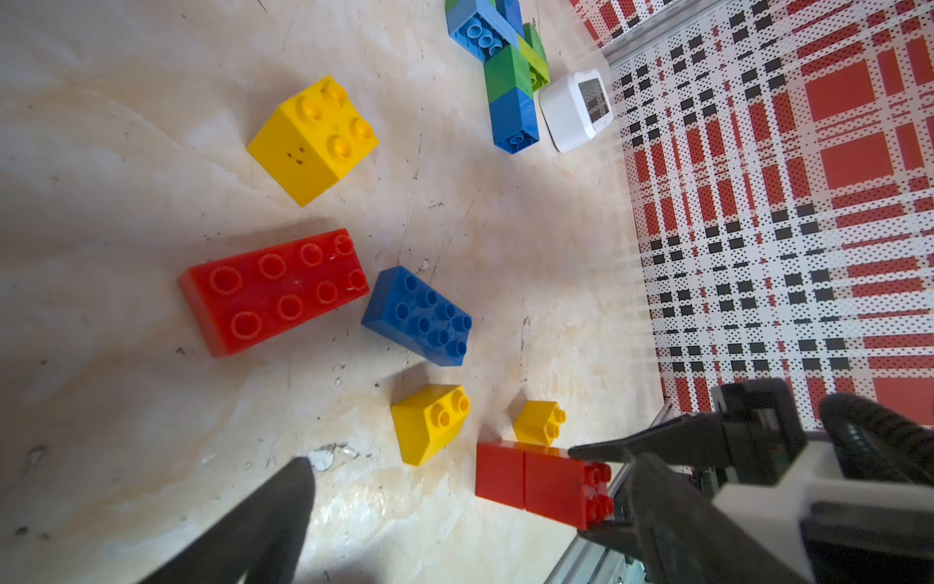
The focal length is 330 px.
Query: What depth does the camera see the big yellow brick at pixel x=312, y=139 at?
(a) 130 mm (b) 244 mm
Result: a
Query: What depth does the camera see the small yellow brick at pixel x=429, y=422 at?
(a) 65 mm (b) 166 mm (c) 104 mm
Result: b
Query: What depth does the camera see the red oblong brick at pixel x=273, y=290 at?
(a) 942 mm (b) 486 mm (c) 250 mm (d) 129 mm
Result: d
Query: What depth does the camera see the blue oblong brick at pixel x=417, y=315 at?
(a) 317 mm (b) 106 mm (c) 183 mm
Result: c
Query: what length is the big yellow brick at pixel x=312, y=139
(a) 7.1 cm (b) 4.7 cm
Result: b
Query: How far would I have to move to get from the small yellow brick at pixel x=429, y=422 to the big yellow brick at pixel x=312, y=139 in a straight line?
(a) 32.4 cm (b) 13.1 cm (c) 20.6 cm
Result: b
